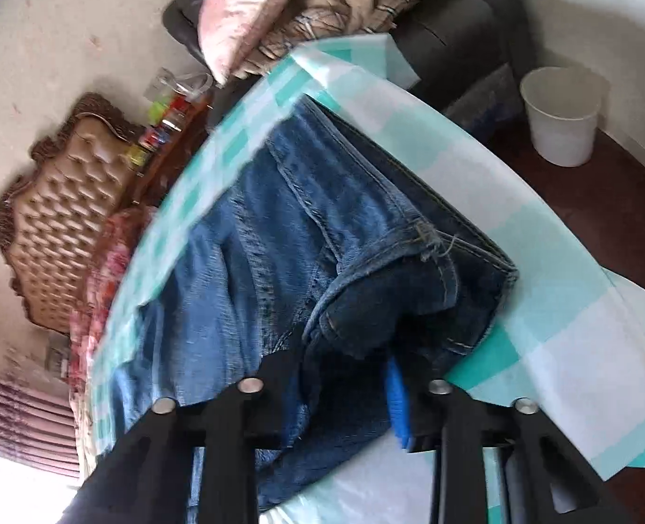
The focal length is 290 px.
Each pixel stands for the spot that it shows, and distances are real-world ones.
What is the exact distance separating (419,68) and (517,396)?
62.7 centimetres

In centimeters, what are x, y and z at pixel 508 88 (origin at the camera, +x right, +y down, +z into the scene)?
(48.9, -47.1, 55.8)

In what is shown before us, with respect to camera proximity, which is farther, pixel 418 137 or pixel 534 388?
pixel 418 137

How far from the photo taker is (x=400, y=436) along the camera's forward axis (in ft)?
0.23

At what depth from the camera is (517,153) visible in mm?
693

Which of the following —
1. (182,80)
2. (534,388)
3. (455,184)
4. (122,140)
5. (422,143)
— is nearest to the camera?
(534,388)

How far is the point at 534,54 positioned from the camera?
0.48 m

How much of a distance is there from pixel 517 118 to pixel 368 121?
78.1 cm

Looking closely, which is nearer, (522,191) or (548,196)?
(522,191)

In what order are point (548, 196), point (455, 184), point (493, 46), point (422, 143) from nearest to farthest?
point (455, 184) < point (422, 143) < point (493, 46) < point (548, 196)

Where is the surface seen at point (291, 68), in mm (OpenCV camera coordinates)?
(-50, -279, 352)

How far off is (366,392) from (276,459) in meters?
0.08

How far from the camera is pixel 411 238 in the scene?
0.10 metres

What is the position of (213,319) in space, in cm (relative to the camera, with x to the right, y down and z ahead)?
(-8.1, 4.2, 20.2)

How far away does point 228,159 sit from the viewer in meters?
0.36

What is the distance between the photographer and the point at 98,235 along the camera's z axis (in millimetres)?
1417

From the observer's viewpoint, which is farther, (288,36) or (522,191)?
(288,36)

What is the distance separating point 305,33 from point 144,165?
1036 millimetres

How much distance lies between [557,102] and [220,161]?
84.2cm

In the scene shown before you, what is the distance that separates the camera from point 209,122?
63.1 centimetres

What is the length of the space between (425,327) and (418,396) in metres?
0.04

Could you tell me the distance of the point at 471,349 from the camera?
103 mm

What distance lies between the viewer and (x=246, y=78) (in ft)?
1.87
